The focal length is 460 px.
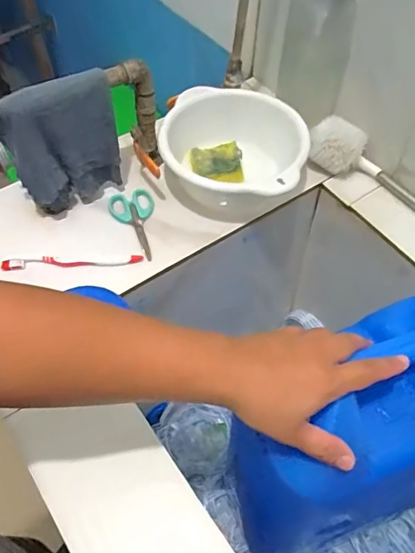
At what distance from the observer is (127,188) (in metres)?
0.70

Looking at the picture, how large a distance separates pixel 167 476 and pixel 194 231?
1.062ft

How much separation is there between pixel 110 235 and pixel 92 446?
28.5 cm

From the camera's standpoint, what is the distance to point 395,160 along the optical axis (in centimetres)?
69.5

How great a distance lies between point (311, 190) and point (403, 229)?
0.14 metres

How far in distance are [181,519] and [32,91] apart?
504mm

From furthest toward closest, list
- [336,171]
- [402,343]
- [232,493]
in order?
[232,493] → [336,171] → [402,343]

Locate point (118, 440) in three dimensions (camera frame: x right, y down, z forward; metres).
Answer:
(-0.096, 0.177, 0.485)

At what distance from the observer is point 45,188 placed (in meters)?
0.61

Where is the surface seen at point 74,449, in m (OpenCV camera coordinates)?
(-0.142, 0.185, 0.481)

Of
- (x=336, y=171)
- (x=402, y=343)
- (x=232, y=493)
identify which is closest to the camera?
(x=402, y=343)

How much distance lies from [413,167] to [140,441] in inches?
20.12

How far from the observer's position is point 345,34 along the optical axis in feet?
2.07

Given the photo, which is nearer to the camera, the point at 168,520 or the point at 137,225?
the point at 168,520

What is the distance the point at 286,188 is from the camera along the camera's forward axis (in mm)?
594

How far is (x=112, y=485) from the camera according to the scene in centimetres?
46.7

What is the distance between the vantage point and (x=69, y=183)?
2.057 feet

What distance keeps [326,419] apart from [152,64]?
4.939 feet

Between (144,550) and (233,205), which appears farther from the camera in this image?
(233,205)

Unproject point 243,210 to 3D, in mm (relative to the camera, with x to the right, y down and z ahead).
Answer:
(51, -94, 670)

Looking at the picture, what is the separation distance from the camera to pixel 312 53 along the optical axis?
25.62 inches

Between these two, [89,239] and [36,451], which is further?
[89,239]

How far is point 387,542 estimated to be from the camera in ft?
2.46
